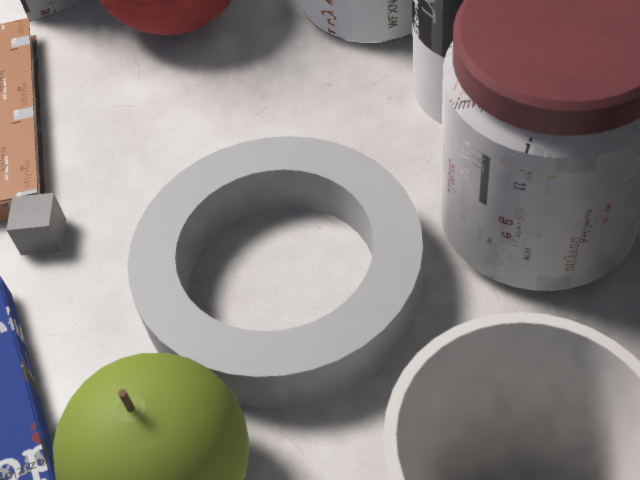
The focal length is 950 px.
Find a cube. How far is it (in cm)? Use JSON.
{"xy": [36, 224], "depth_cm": 38.6}
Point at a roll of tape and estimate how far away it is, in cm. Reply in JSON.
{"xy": [253, 188], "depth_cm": 39.0}
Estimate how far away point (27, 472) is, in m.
0.32
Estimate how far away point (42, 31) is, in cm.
48.6
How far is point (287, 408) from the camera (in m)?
0.35
